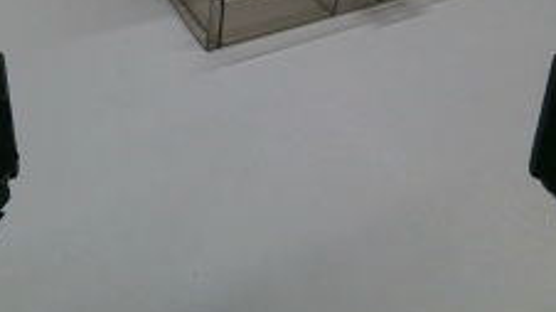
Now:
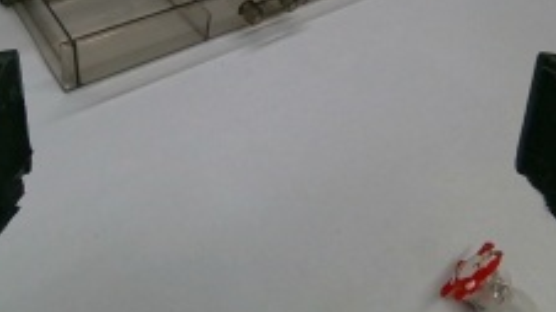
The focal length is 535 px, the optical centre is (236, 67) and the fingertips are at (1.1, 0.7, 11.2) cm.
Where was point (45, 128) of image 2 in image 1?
[190, 80]
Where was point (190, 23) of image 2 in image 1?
[317, 0]
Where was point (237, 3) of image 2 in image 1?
out of view
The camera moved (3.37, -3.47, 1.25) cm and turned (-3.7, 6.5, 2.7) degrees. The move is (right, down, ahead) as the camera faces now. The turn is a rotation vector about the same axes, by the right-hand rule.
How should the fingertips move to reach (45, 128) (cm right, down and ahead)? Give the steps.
In image 1: (190, 80)
Lens distortion: small
Without the rotation = (190, 80) rotated by (3.7, -6.5, -2.7) degrees = (128, 49)
Disparity in x = 128 − 45 = 83 px
Pixels from centre = 128 − 236 = -108 px
Depth = (focal length × move right − pixels from centre × move ahead) ÷ disparity = (535 × 3.37 − (-108) × 1.25) ÷ 83 = (1802.95 − (-135)) ÷ 83 = 1937.95 ÷ 83 = 23.3 cm
Right of the camera = (x − centre x) × depth ÷ focal length = (45 − 236) × 23.3 ÷ 535 = -8.3 cm
Down from the camera = (y − centre y) × depth ÷ focal length = (128 − 67) × 23.3 ÷ 535 = 2.7 cm
From the fingertips = (right, down, depth) − fingertips = (-8.3, 2.7, 23.3) − (1.1, 0.7, 11.2) = (-9.4, 2.0, 12.1) cm
Is that point where the fingertips would close? no
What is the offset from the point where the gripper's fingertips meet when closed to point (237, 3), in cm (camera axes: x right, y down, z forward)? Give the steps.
In image 1: out of view, so can't triangulate
Estimated depth ≈ 27.8 cm
Right of the camera = (x − centre x) × depth ÷ focal length = (237 − 236) × 27.8 ÷ 535 = 0.1 cm
Down from the camera = (y − centre y) × depth ÷ focal length = (3 − 67) × 27.8 ÷ 535 = -3.3 cm
From the fingertips = (right, down, depth) − fingertips = (0.1, -3.3, 27.8) − (1.1, 0.7, 11.2) = (-1.0, -4.0, 16.6) cm
Is that point where the fingertips would close? no
